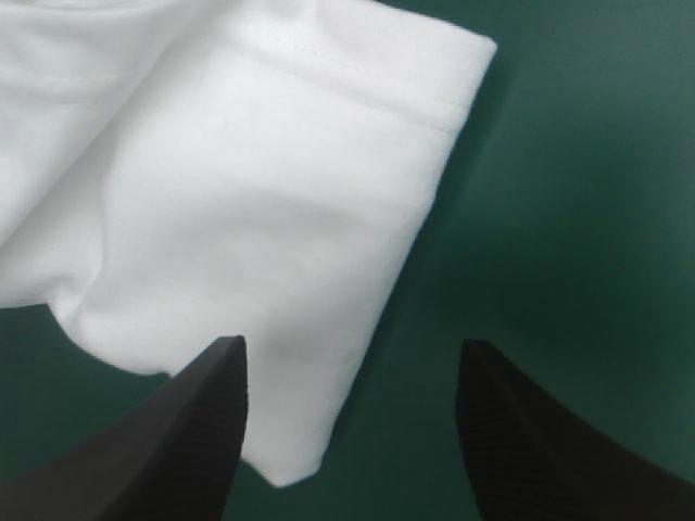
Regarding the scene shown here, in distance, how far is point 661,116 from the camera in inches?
5.16

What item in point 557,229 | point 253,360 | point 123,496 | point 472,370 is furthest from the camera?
point 253,360

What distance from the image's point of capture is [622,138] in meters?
0.135

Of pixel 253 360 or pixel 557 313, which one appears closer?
pixel 557 313

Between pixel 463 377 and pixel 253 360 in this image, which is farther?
pixel 253 360

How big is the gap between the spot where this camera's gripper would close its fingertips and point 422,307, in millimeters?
47

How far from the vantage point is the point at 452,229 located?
0.156 m

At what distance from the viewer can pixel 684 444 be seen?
0.137 meters

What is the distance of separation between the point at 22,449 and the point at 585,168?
10.44 inches

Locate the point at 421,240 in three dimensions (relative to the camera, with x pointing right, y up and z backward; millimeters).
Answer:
(23, -2, -160)

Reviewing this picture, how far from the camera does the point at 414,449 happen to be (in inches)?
6.65

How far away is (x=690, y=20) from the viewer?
0.127m

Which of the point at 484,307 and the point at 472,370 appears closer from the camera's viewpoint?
the point at 472,370

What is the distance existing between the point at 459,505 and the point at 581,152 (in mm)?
109

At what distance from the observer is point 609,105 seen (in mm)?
135

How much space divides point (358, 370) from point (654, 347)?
0.276 feet

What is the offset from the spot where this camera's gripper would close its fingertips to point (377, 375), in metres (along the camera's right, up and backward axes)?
(0.009, -0.013, -0.049)

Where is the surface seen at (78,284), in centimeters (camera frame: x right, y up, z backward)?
(-9.7, -1.8, -19.5)

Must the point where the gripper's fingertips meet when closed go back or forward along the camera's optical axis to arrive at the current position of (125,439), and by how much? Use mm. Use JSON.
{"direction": "back", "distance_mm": 45}

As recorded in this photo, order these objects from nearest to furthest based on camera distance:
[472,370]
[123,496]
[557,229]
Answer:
[123,496]
[472,370]
[557,229]

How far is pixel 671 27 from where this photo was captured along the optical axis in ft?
0.421

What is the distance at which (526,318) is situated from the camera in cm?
15.0

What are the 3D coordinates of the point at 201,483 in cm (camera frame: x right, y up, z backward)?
(-2.5, -4.2, -9.2)

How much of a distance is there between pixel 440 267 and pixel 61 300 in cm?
13.8

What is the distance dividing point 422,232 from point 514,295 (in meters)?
0.031

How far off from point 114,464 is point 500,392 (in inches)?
2.42

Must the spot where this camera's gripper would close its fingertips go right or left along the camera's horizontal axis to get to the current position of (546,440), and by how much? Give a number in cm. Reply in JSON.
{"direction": "right", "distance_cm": 2.8}
